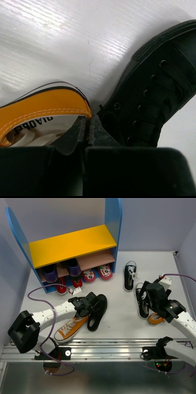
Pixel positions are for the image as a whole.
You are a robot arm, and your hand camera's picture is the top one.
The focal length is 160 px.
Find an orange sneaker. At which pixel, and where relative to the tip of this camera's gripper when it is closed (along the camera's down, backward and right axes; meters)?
(25, 114), offset (-0.001, -0.013, -0.067)

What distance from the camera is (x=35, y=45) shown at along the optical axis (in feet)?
0.558

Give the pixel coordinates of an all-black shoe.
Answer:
(160, 89)

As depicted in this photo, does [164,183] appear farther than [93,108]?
No

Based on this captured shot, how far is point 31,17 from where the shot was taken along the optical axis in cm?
16.1

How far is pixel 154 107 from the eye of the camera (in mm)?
159

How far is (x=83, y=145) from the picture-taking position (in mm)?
83

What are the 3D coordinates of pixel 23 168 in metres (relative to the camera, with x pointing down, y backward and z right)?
(0.014, -0.031, -0.015)

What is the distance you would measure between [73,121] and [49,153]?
15.5cm

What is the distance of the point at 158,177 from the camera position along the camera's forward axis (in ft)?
0.099

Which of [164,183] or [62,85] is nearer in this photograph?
[164,183]

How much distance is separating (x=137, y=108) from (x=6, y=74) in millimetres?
145

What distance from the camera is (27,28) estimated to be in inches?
6.44

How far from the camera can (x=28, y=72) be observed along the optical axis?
17.7 cm

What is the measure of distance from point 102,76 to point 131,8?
0.269 ft

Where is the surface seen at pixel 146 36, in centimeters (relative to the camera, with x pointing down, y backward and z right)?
(-7.3, -19.2, 5.8)

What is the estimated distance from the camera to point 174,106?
168mm
